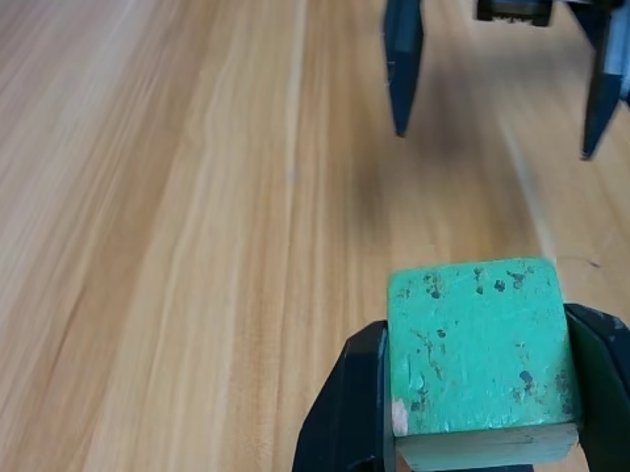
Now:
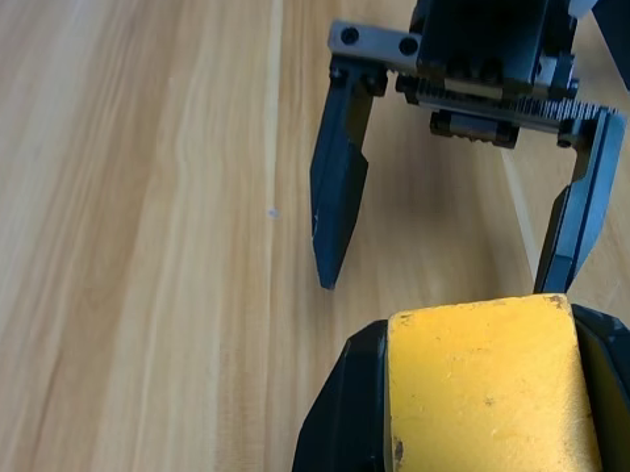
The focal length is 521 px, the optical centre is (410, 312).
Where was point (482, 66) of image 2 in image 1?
out of view
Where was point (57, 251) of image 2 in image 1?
[88, 201]
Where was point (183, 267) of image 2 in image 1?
[207, 214]
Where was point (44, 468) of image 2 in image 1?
[62, 377]
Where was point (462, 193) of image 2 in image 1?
[467, 161]
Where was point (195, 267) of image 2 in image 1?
[218, 215]
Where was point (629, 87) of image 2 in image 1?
hidden
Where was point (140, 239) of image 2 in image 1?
[167, 193]
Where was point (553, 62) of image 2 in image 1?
out of view
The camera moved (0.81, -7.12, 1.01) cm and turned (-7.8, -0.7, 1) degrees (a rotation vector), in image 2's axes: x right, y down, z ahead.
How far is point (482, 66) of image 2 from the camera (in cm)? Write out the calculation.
In image 1: out of view, so can't triangulate
Depth ~ 16.0 cm
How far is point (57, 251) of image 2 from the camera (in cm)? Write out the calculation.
In image 1: (88, 201)
Lens distortion: small
With the camera's turn undone = (88, 201) rotated by (7.8, 0.7, -1) degrees = (82, 131)
Disparity in y = 131 - 251 = -120 px
Pixels from centre = 131 - 312 = -181 px
Depth = (focal length * move down - pixels from centre * move ahead) / disparity = (521 * (-7.12) - (-181) * 1.01) / (-120) = (-3709.52 - (-182.81)) / (-120) = -3526.71 / (-120) = 29.4 cm
